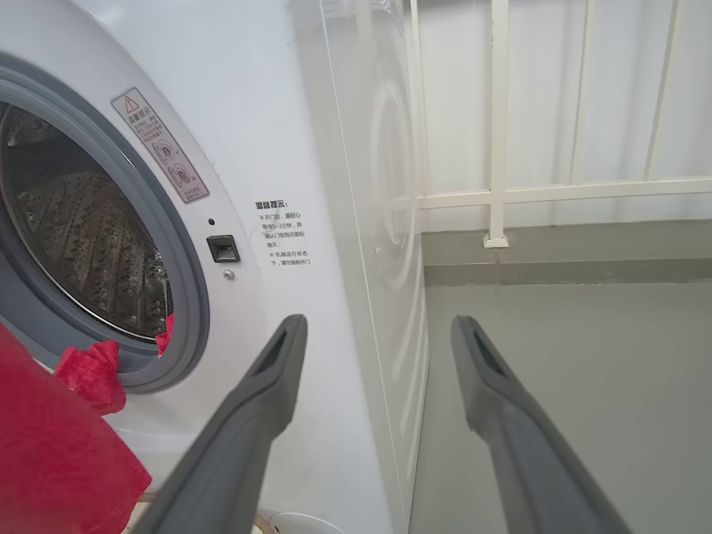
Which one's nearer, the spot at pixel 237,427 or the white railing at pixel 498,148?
the spot at pixel 237,427

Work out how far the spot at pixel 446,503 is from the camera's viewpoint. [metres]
0.527 metres

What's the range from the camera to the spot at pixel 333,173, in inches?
9.7 inches

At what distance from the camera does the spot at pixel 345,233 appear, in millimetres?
265 millimetres

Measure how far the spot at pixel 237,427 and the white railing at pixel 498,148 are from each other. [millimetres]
1131 millimetres

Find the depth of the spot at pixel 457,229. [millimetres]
1292 millimetres

